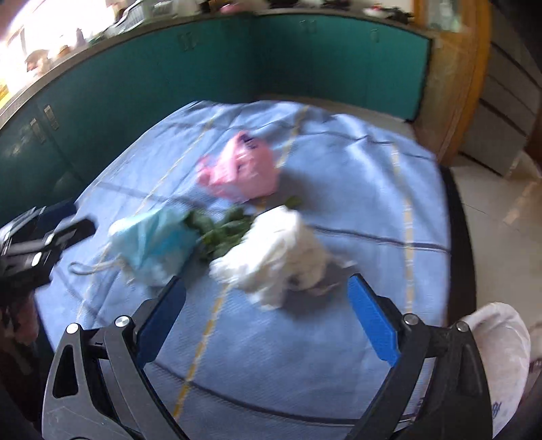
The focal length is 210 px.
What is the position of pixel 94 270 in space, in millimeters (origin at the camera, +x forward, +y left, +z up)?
(176, 205, -60)

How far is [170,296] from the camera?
88 millimetres

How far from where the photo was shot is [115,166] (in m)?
0.30

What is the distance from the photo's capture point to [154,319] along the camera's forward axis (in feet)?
0.23

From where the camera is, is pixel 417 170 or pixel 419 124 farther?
pixel 419 124

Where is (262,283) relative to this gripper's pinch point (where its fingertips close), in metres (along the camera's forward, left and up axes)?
(0.005, 0.005, -0.006)

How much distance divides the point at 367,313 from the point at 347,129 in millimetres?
285

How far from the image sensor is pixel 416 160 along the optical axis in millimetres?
236

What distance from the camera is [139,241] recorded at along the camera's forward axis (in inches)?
5.79

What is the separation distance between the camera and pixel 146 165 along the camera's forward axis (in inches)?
11.37

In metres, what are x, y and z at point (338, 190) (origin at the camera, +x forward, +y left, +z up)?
(0.217, -0.077, 0.031)

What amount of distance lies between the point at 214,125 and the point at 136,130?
1.916 feet

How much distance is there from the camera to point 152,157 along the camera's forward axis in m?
0.30

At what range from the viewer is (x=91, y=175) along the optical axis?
52.7 cm

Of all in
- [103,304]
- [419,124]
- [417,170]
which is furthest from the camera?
[419,124]

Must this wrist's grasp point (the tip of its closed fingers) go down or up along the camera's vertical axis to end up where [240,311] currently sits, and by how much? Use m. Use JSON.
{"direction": "down", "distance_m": 0.035}

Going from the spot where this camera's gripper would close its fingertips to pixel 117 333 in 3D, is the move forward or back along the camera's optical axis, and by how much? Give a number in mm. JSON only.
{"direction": "back", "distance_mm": 76}

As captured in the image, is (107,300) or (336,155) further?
(336,155)

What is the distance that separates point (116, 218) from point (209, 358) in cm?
21.3

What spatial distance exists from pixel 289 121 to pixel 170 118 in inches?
10.00

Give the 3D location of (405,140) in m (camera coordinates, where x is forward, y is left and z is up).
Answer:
(0.272, -0.227, 0.131)

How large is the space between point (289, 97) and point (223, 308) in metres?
1.69

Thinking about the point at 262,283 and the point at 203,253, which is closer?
the point at 262,283

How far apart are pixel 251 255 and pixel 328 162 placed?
0.17 metres

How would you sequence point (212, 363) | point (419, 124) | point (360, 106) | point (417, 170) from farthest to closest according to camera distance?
point (360, 106) → point (419, 124) → point (417, 170) → point (212, 363)

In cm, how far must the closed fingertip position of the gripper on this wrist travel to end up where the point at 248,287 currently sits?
1.7

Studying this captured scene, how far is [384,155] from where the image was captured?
0.790ft
